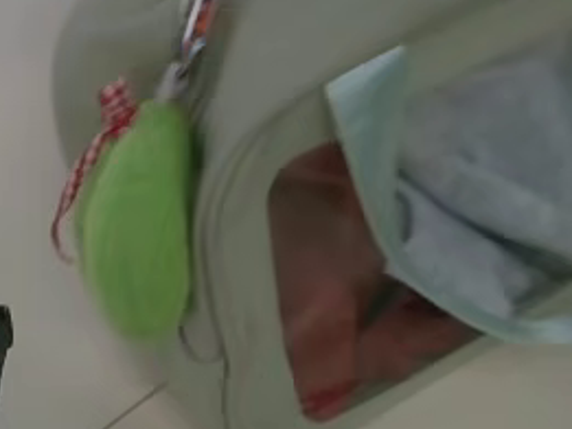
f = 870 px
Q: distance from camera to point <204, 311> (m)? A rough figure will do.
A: 0.22
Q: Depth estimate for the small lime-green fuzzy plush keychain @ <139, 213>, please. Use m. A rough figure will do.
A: 0.19
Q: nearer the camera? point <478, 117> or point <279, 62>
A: point <279, 62>
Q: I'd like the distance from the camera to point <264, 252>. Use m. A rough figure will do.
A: 0.22
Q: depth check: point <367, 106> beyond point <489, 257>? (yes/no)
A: No.
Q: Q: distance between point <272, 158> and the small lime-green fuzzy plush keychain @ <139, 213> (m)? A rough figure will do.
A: 0.03
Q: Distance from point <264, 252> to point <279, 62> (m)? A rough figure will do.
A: 0.05
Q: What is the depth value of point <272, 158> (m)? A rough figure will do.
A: 0.21
